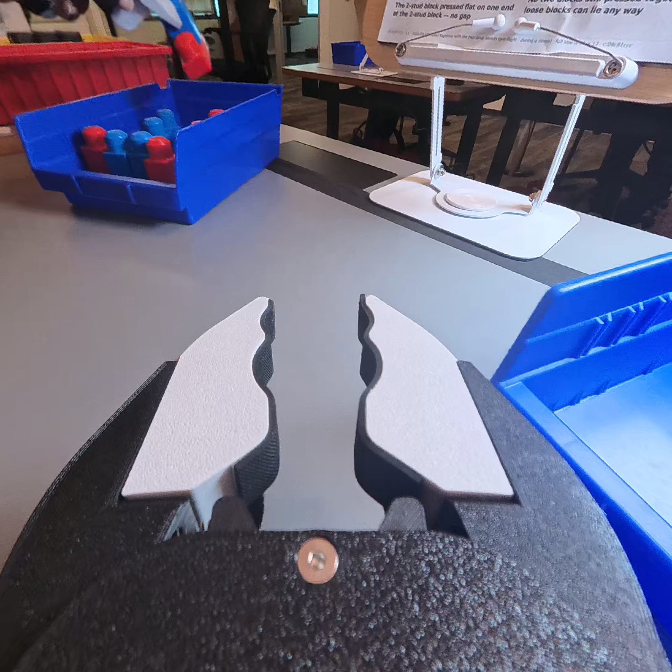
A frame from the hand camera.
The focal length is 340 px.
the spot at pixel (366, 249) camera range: 36 centimeters
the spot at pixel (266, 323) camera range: 11 centimeters
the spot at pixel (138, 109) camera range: 49 centimeters
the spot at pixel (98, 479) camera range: 6 centimeters
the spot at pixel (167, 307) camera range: 29 centimeters
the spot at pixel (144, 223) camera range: 39 centimeters
